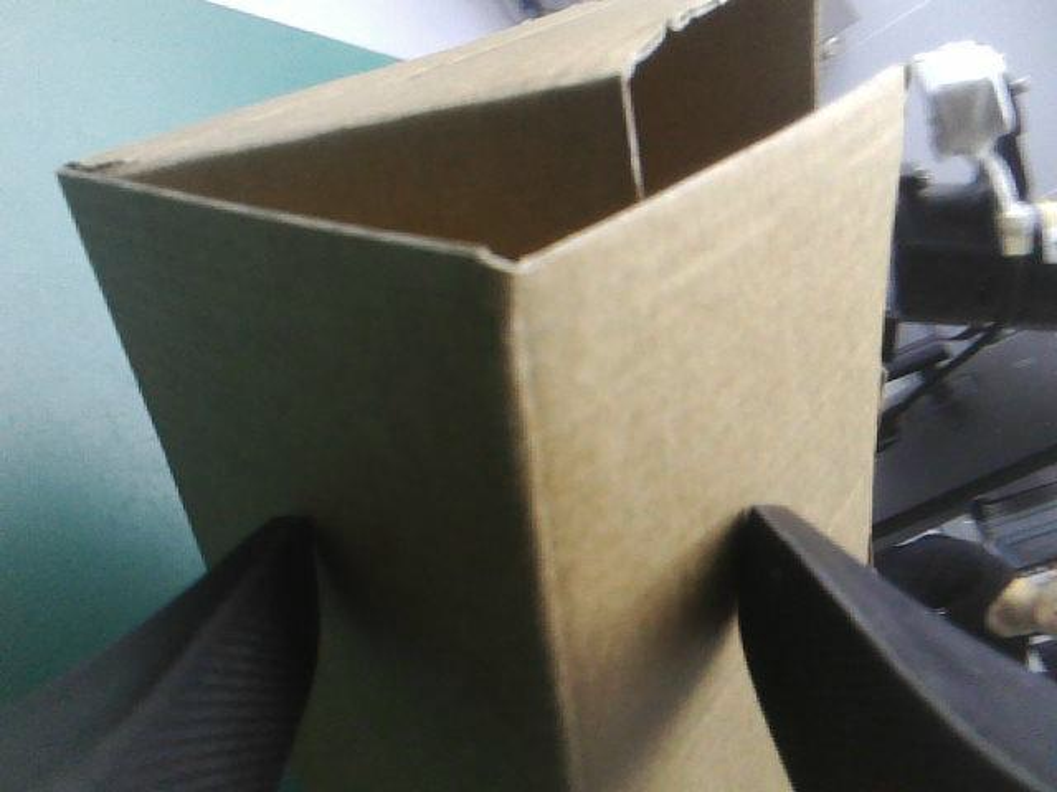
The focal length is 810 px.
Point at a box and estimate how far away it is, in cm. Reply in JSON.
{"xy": [661, 414], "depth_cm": 9.3}
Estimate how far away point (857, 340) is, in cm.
14.4
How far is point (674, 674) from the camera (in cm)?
11.2
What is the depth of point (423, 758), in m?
0.126
